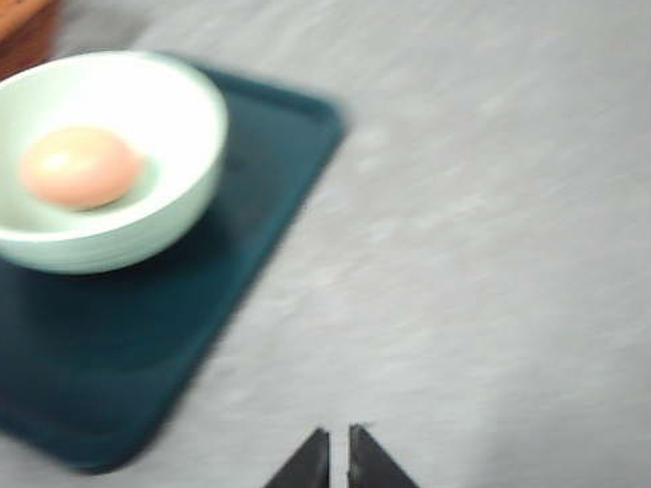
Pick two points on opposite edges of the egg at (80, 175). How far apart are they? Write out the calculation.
Physical size ~ 4.4 cm
Edges: (80, 126), (80, 207)
Size in pixels = 207 - 126 = 81 px
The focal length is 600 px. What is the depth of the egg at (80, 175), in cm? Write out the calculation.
Distance from the camera = focal length * physical size / size in pixels = 600 * 4.4 / 81 = 32.6 cm
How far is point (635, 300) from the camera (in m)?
0.322
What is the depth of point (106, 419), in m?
0.271
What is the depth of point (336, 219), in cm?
35.0
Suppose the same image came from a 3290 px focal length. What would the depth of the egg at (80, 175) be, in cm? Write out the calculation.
Distance from the camera = focal length * physical size / size in pixels = 3290 * 4.4 / 81 = 178.7 cm
